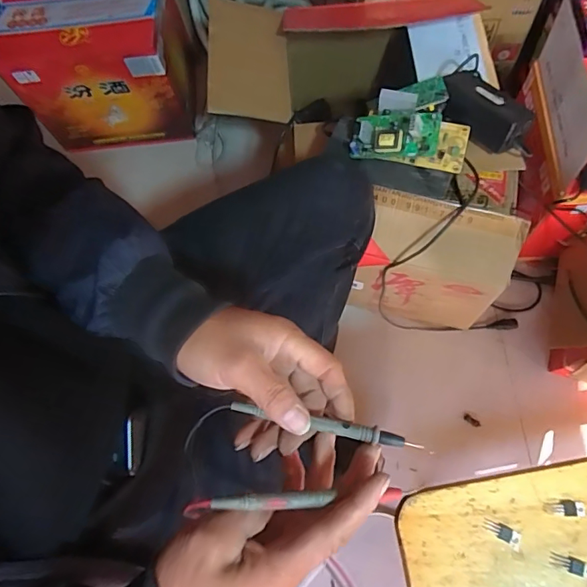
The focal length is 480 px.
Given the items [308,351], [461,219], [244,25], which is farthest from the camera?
[244,25]

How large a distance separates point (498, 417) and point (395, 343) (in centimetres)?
23.8

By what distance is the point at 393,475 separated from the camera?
2.987 ft

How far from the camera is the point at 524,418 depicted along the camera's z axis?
857 millimetres

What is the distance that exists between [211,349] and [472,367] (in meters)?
0.728

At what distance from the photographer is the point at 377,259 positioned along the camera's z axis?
73.5cm

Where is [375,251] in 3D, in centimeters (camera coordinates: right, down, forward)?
(12.8, -6.5, 72.7)

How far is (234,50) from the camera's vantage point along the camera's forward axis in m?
0.847

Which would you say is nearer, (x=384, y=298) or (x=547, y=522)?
(x=547, y=522)

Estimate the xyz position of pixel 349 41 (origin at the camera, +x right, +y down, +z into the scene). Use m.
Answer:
(0.121, -0.540, 0.995)

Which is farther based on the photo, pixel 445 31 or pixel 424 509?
pixel 445 31

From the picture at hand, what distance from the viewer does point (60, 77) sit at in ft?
3.184

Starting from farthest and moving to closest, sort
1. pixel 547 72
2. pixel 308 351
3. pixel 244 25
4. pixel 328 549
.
pixel 244 25, pixel 547 72, pixel 308 351, pixel 328 549

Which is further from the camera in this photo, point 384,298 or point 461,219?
point 384,298

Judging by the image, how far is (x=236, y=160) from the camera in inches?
45.85

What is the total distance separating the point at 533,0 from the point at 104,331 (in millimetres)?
1024

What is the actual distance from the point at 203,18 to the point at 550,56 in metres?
0.814

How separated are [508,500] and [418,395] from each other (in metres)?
0.588

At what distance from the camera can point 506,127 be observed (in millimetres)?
701

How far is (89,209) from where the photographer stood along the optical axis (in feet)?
1.236

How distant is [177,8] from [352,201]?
80.3 centimetres

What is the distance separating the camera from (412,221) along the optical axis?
0.685m

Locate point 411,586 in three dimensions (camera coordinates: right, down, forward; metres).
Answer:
(0.089, 0.220, 0.363)
